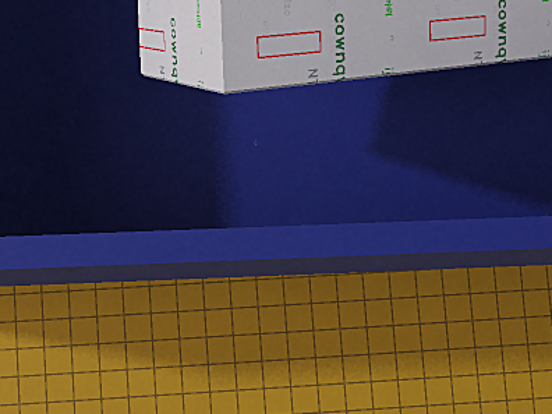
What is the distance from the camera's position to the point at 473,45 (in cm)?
37.8

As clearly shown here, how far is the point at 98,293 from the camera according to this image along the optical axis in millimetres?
474

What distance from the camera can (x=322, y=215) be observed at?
0.484 m

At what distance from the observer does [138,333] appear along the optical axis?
1.557 ft

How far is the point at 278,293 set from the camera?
48.2 centimetres

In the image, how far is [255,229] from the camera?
312 millimetres

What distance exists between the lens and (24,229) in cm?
46.9

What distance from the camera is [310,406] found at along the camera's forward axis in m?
0.480

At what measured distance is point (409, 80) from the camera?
0.492 metres
